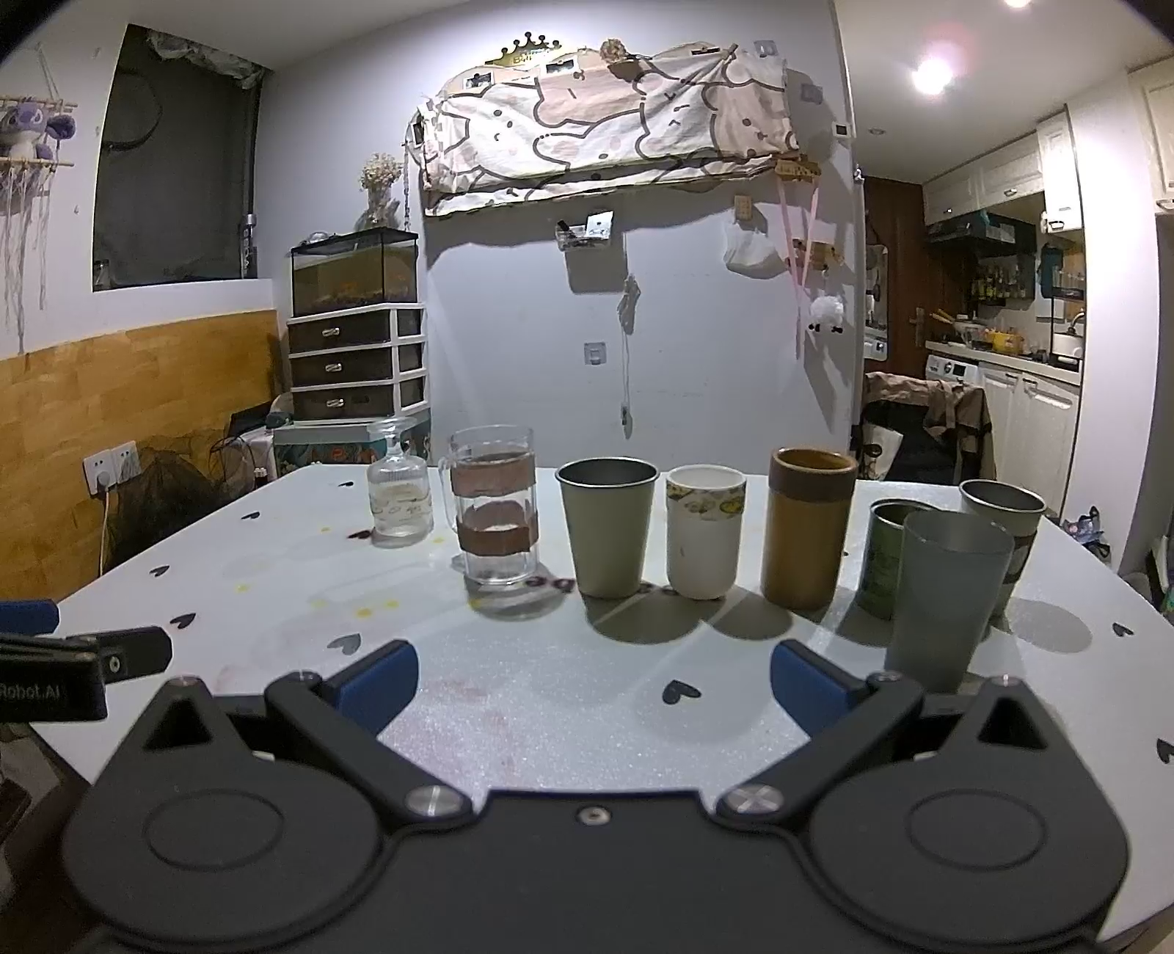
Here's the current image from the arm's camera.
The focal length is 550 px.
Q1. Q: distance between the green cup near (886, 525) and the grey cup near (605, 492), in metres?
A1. The distance is about 0.214 metres.

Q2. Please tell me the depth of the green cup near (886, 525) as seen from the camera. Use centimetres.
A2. Estimated at 37.1 centimetres.

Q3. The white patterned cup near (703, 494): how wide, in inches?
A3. Maybe 2.2 inches.

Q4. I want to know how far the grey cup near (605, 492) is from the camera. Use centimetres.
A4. The camera is 39.6 centimetres from the grey cup near (605, 492).

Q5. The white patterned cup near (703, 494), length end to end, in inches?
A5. About 4.2 inches, I think.

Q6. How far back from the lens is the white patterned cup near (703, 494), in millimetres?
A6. About 388 millimetres from the camera.

